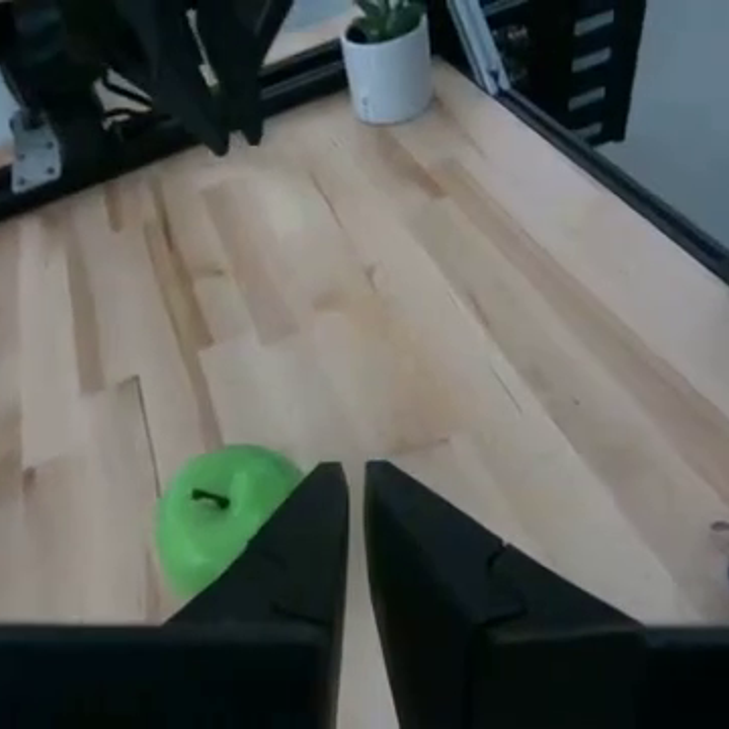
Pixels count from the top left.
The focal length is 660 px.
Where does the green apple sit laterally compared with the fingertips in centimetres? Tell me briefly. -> 3.9 cm left, approximately.
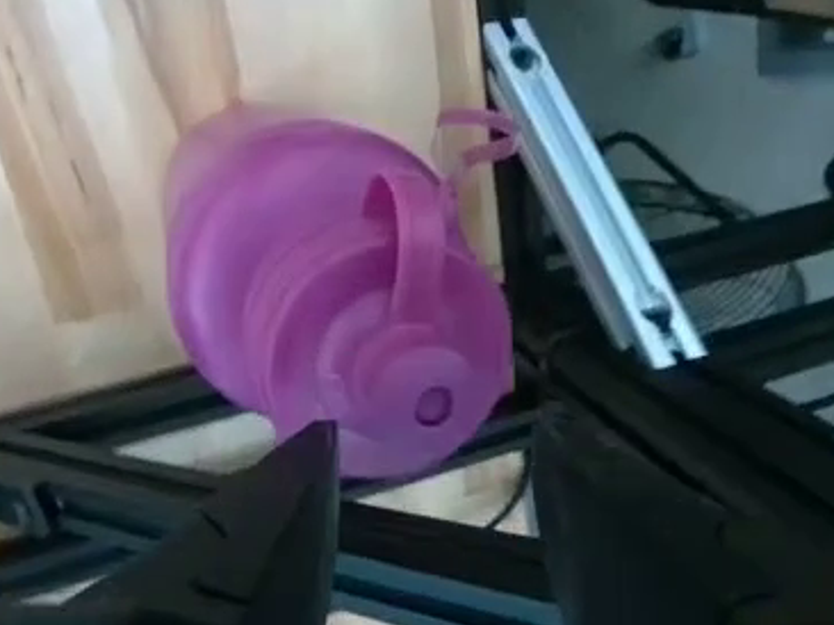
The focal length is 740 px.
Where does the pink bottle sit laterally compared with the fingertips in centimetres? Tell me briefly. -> 1.6 cm left, approximately.
